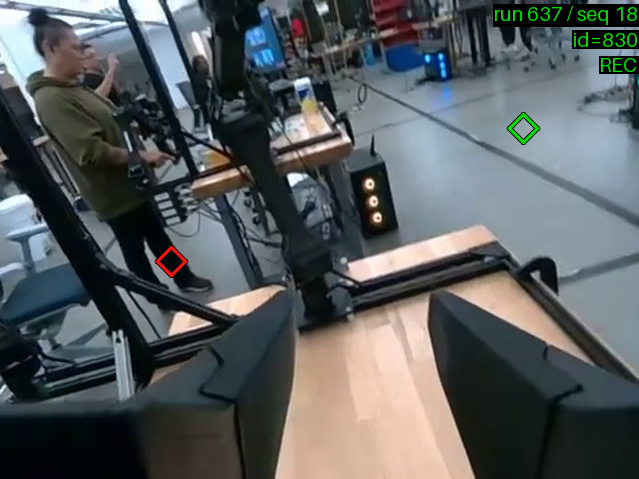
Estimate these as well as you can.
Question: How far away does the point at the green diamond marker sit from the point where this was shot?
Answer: 386 centimetres

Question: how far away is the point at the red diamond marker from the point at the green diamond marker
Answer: 322 centimetres

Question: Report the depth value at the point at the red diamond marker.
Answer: 261 centimetres

